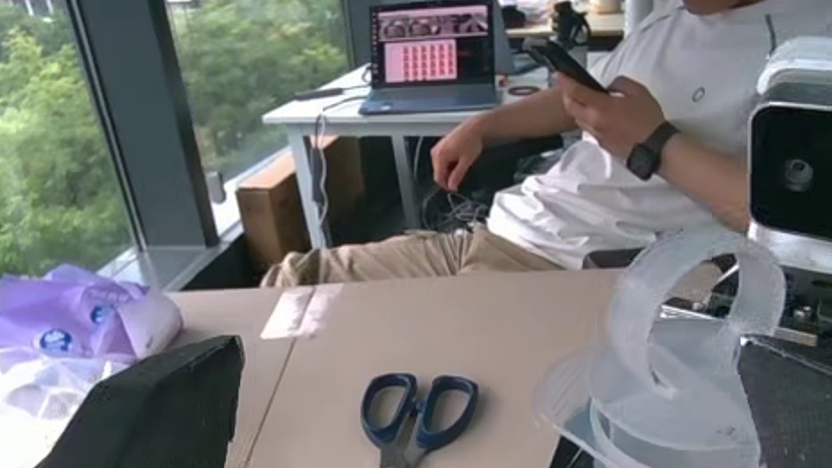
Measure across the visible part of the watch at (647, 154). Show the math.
Real size: about 7.3 cm
Edge pixels: (636, 177), (665, 121)
Apparent size = sqrt((665 - 636)^2 + (177 - 121)^2) = 63 px
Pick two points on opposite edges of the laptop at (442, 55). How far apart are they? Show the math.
Real size: about 25.4 cm
Edge pixels: (371, 59), (493, 53)
Apparent size = sqrt((493 - 371)^2 + (59 - 53)^2) = 122 px
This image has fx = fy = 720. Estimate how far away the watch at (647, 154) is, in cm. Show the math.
Distance = focal length * real size / apparent size = 720 * 7.3 / 63 = 83.4 cm
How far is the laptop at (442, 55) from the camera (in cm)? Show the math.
Distance = focal length * real size / apparent size = 720 * 25.4 / 122 = 149.9 cm
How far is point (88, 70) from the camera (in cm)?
135.8
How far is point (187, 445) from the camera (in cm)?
8.1
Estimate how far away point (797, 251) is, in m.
0.186
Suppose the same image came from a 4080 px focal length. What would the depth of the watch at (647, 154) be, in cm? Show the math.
Distance = focal length * real size / apparent size = 4080 * 7.3 / 63 = 472.8 cm
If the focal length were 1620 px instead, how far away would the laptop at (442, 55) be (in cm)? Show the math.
Distance = focal length * real size / apparent size = 1620 * 25.4 / 122 = 337.3 cm
